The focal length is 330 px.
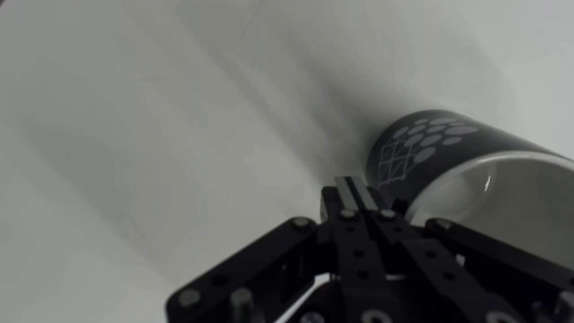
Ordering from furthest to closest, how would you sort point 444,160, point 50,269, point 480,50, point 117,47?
point 50,269, point 117,47, point 480,50, point 444,160

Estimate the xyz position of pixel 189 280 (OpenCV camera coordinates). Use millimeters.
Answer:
(-82, 98, 274)

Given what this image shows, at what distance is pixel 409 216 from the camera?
13.7 cm

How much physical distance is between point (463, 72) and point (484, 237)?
0.123 m

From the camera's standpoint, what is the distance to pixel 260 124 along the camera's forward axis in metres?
0.227

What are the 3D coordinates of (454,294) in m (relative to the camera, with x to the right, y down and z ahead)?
(0.041, 0.033, 0.081)

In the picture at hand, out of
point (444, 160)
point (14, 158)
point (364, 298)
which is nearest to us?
point (364, 298)

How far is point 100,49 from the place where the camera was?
22.5cm

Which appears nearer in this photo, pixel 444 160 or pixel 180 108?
pixel 444 160

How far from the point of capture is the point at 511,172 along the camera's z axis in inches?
7.97

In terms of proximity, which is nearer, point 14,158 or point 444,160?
point 444,160

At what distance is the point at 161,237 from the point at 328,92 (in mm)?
173

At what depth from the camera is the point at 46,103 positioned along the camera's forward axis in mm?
242

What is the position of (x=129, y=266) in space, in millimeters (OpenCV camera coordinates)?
(-133, 87, 277)

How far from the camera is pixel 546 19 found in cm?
18.9

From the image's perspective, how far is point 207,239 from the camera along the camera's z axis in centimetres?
26.0

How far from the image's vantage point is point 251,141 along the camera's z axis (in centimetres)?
23.2

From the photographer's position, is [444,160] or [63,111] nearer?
[444,160]

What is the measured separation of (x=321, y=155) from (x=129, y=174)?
146mm

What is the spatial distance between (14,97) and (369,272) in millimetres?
282

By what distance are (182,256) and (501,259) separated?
0.228 metres

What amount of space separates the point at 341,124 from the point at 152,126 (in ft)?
0.442

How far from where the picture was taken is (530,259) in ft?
0.347
